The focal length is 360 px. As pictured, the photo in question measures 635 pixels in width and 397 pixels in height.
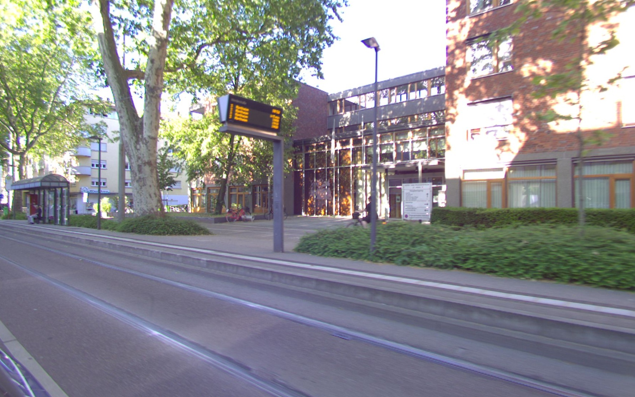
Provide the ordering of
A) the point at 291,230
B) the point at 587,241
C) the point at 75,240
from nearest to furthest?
the point at 587,241, the point at 75,240, the point at 291,230

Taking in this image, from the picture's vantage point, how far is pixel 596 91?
20.2 feet

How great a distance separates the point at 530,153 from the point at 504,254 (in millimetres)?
11906

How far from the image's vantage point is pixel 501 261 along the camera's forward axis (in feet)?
20.6

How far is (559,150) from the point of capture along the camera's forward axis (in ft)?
50.7

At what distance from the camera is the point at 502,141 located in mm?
16781

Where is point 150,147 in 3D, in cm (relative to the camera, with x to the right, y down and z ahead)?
(-696, -206, 1456)

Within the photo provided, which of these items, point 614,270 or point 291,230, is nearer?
point 614,270

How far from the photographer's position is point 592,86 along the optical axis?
6.00m

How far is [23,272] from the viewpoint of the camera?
7.87m

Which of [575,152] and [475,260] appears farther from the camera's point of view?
[575,152]

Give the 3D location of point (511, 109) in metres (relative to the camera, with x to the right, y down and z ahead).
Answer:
(8.79, -3.91, 16.55)

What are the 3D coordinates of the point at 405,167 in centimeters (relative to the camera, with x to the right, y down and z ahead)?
(568, -191, 2321)

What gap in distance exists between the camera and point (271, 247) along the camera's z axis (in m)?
10.7

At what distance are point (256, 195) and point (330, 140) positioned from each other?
31.2ft

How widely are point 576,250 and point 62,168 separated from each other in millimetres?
69197

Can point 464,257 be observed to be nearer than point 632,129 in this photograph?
Yes

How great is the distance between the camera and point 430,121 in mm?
27048

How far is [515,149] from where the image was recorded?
53.9 feet

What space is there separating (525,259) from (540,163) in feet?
39.2

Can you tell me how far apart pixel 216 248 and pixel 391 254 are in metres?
4.86

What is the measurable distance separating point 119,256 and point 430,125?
911 inches

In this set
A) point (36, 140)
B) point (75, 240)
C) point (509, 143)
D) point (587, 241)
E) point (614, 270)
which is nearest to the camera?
point (614, 270)
